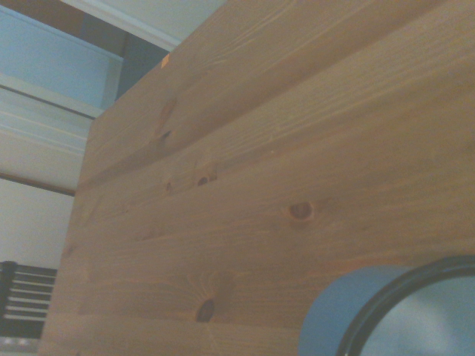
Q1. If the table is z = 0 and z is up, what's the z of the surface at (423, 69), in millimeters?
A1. 0 millimeters.

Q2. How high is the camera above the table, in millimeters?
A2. 233 millimeters.

